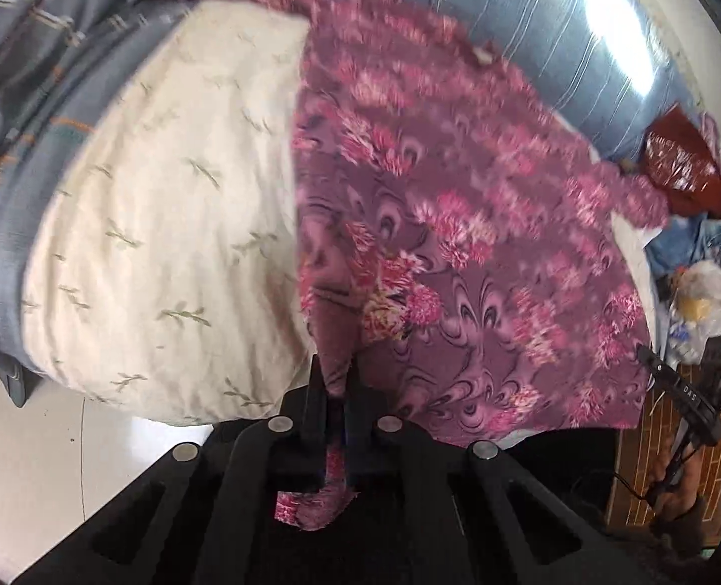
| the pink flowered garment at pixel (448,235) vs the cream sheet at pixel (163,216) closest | cream sheet |
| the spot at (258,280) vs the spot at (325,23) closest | spot at (258,280) |
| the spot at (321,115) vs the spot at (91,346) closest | spot at (91,346) |
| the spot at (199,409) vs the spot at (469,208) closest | spot at (199,409) |
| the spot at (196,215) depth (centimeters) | 14 |
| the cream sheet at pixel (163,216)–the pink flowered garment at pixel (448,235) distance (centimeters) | 16 |
